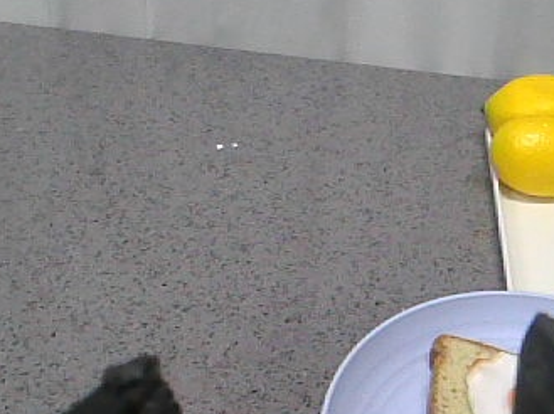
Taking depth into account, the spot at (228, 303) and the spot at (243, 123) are 22.2 centimeters apart.
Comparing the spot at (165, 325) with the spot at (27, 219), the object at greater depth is the spot at (27, 219).
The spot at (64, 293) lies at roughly 49.5 centimeters from the camera.
